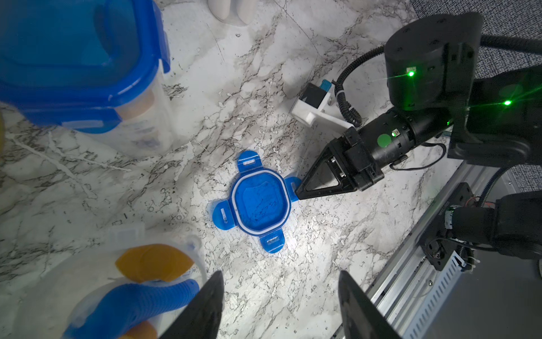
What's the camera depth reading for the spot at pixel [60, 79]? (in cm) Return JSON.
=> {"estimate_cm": 8.6}
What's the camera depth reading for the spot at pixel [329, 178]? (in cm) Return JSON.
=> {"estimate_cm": 24.0}
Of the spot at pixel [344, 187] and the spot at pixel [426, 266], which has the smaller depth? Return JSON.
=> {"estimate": "spot at pixel [344, 187]"}
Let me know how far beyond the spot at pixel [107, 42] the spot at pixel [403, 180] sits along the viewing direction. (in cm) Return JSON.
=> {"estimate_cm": 26.8}
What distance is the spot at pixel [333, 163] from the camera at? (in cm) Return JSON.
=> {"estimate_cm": 22.9}
